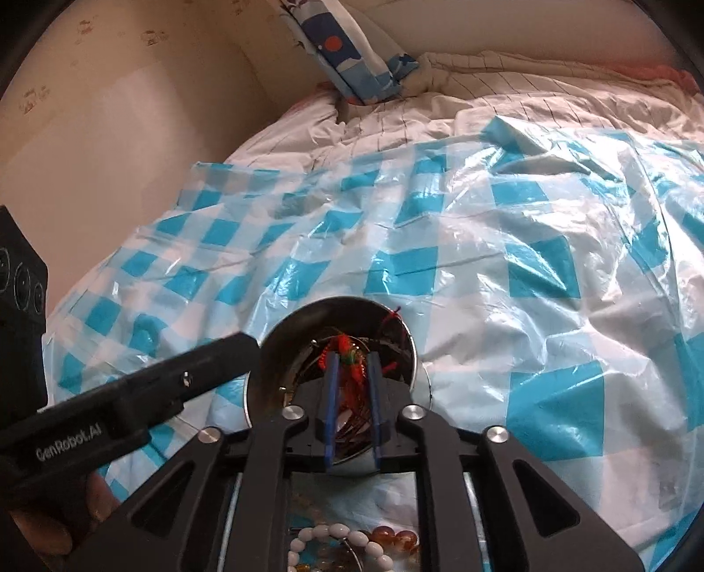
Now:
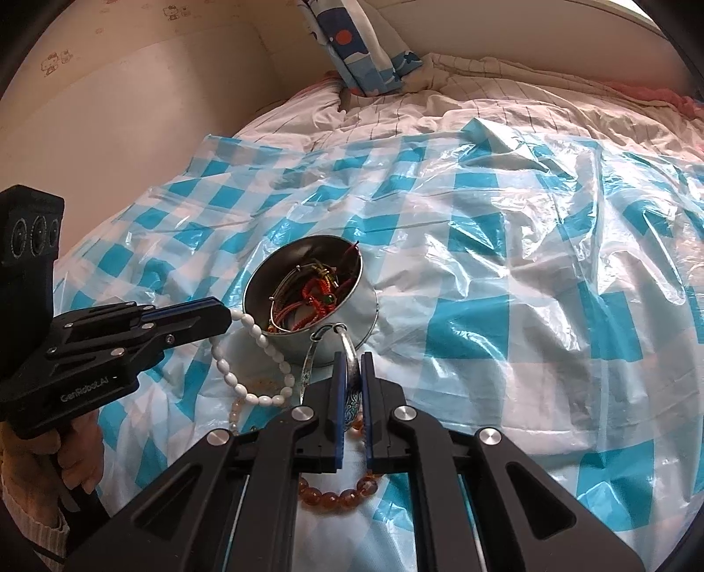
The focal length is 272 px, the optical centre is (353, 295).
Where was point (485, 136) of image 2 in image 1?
[511, 136]
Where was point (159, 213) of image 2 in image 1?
[148, 257]
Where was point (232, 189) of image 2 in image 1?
[226, 223]
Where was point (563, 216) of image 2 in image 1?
[629, 233]
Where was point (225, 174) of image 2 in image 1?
[217, 206]
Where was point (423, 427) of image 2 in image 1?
on the gripper
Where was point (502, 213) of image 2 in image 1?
[565, 236]
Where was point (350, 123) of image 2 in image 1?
[351, 135]
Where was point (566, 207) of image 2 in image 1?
[629, 221]
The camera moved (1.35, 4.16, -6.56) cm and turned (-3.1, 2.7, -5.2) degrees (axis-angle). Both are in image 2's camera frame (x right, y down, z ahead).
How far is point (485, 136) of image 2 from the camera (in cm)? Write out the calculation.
Match in image 1: (511, 136)
Lens distortion: too large to triangulate
Depth by eye ~ 34.5 cm
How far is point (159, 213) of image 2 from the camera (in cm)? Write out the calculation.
Match in image 1: (148, 257)
Lens distortion: too large to triangulate
Depth by eye ~ 39.9 cm
